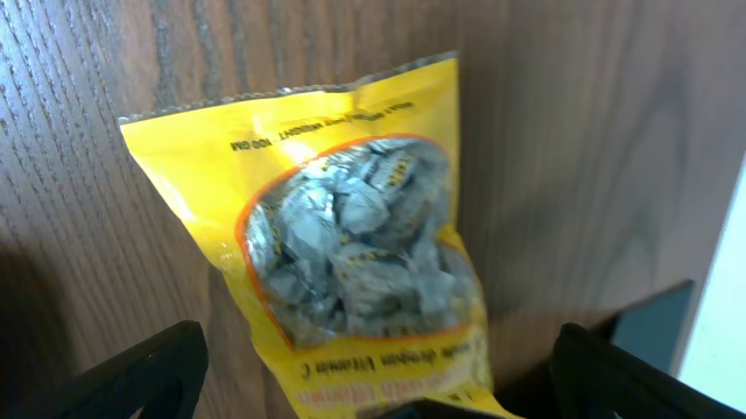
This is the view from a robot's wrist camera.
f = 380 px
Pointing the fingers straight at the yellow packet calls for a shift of 2.2 cm to the left and 3.0 cm up.
